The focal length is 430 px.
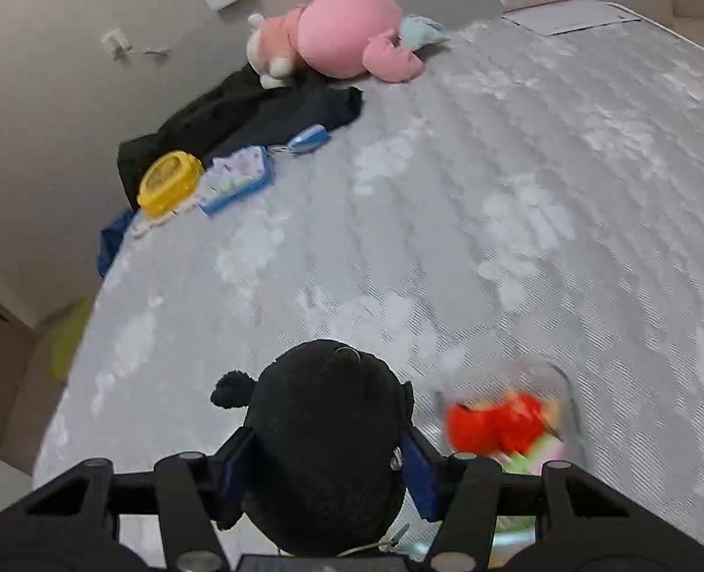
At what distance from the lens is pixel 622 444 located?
0.227 meters

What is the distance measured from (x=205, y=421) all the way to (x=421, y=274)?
22.8 centimetres

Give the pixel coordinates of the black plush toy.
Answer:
[325, 444]

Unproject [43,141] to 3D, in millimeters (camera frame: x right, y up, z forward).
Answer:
(-1082, 563, 1202)

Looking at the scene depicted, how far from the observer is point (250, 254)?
18.07 inches

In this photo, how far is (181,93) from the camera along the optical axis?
120.4 cm

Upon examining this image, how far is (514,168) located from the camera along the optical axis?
0.398 metres

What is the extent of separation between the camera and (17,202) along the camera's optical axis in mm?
1348

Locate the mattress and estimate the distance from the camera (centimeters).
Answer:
[556, 206], 35.4 centimeters

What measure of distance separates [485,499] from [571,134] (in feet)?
1.432

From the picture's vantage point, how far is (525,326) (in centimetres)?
30.2

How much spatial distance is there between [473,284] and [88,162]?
1496 mm

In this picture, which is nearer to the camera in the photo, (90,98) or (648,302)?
(648,302)

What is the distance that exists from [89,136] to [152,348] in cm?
121.7

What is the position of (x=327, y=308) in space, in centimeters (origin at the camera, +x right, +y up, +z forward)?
(-2.1, -1.9, 38.0)

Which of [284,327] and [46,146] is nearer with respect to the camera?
[284,327]

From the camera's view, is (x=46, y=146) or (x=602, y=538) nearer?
(x=602, y=538)

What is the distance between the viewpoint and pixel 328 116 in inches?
21.25

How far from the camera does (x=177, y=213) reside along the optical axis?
0.574 m
